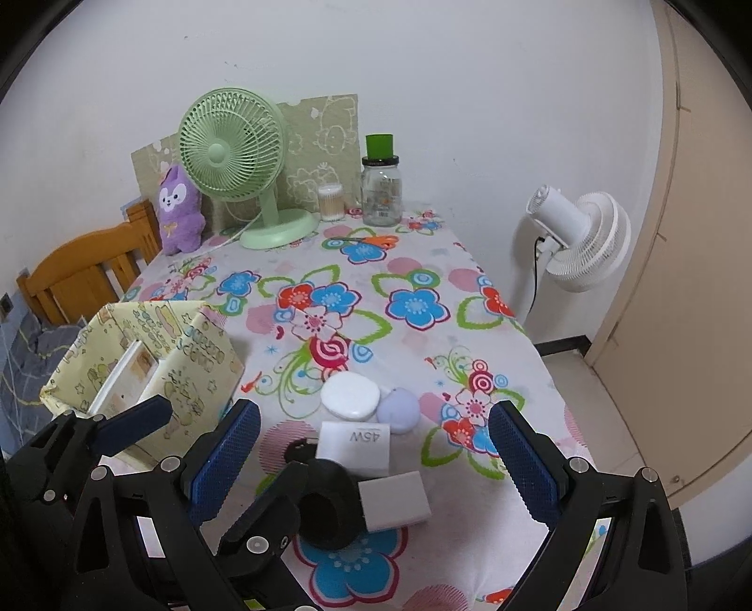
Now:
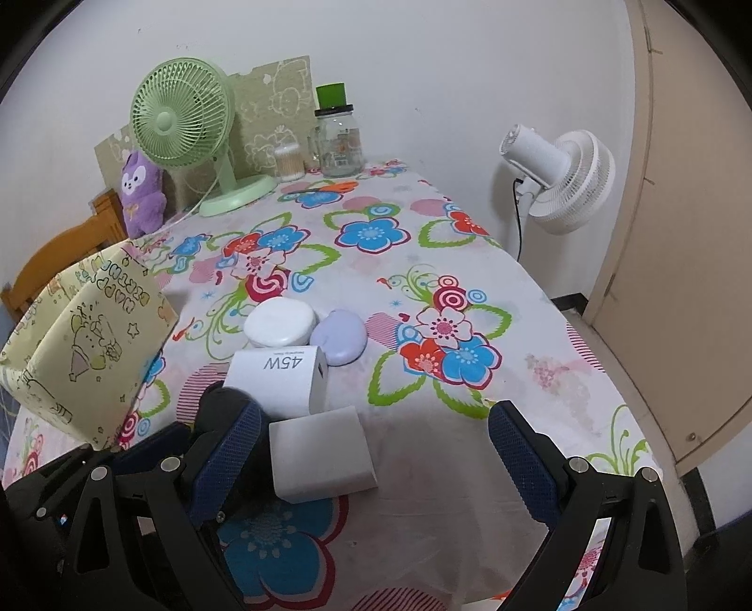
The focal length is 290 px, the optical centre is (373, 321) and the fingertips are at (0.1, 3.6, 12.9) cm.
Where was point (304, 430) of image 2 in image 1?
[384, 487]
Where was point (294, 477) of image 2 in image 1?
[380, 519]
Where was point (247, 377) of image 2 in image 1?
[337, 446]
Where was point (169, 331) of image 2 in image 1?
[237, 381]
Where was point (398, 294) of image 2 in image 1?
[442, 375]
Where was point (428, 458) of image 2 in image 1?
[461, 504]
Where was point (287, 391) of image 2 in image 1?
[369, 459]
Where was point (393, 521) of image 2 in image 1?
[439, 544]
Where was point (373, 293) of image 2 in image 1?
[422, 372]
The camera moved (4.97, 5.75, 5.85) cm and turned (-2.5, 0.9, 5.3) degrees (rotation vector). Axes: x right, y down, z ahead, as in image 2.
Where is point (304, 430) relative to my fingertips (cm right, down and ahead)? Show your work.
Same point in image 1: (384, 487)
Lens distortion: too large to triangulate
Estimated depth ≈ 12.9 cm
Right of the camera ≈ -3.3 cm
Down from the camera ≈ 5.2 cm
From the fingertips = (right, down, depth) - fingertips = (-3.3, 5.2, 12.9) - (0.1, 3.6, 12.9) = (-3.4, 1.6, 0.0) cm
Between the fingers? maybe
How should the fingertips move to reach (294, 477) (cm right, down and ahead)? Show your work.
Same point in image 1: (380, 519)
Lens distortion: too large to triangulate
Estimated depth ≈ 11.1 cm
Right of the camera ≈ -3.5 cm
Down from the camera ≈ 6.9 cm
From the fingertips = (right, down, depth) - fingertips = (-3.5, 6.9, 11.1) - (0.1, 3.6, 12.9) = (-3.6, 3.3, -1.8) cm
Between the fingers? no
